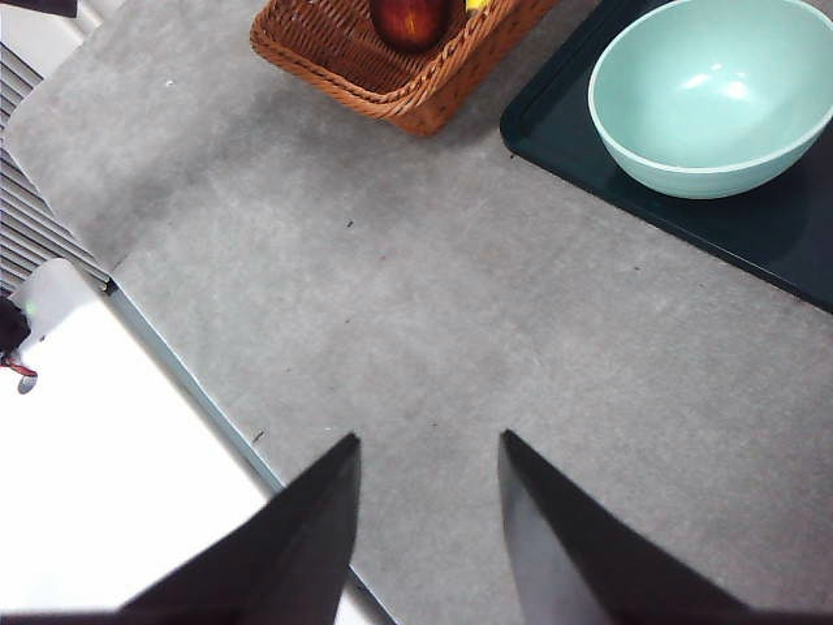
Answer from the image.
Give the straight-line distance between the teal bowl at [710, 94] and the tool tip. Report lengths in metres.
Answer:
Estimated at 0.330 m.
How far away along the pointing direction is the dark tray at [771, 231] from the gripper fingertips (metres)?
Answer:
0.202 m.
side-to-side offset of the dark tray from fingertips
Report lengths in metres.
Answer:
Best guess: 0.181 m right.
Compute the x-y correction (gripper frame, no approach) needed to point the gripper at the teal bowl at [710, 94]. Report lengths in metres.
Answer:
Move 0.171 m right and 0.065 m up.
